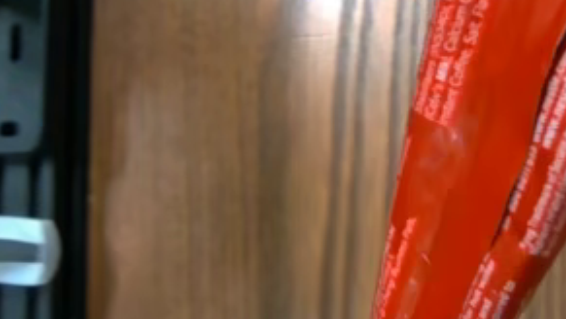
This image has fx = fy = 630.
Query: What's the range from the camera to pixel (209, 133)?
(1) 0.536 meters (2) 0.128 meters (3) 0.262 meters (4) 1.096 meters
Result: (3)
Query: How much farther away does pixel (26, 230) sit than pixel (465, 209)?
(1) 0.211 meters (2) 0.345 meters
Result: (1)
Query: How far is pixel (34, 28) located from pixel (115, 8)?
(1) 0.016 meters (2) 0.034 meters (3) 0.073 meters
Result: (2)
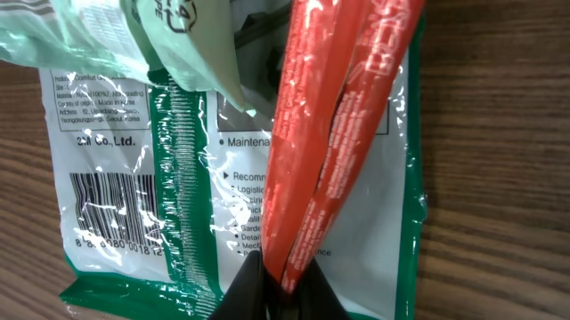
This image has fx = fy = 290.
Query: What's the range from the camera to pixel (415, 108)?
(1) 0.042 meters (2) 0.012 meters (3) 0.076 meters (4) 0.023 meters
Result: (3)
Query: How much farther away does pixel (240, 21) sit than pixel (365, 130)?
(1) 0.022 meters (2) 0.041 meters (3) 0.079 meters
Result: (1)
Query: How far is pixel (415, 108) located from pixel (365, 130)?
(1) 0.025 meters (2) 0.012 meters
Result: (1)
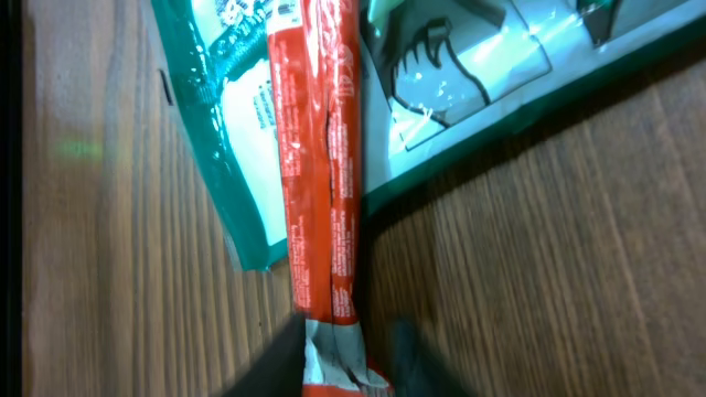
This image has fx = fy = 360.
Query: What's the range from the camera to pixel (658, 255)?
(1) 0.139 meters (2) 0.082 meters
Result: (2)
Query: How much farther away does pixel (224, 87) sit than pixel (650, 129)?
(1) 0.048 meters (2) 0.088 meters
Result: (1)
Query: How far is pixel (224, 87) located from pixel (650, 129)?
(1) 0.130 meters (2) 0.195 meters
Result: (1)
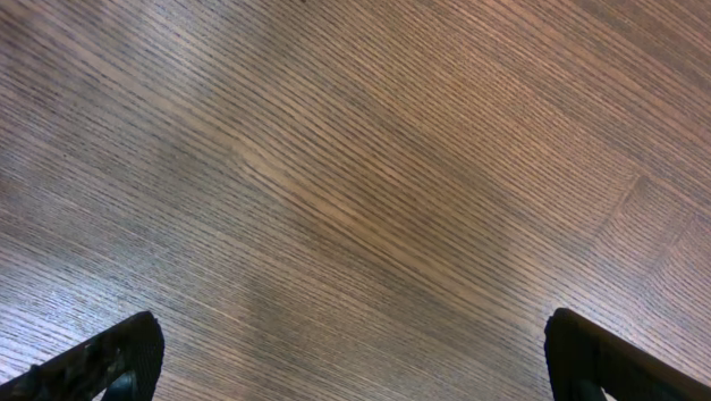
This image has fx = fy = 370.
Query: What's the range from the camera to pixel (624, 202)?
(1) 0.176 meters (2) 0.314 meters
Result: (1)
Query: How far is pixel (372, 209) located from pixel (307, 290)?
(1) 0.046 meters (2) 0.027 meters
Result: (1)
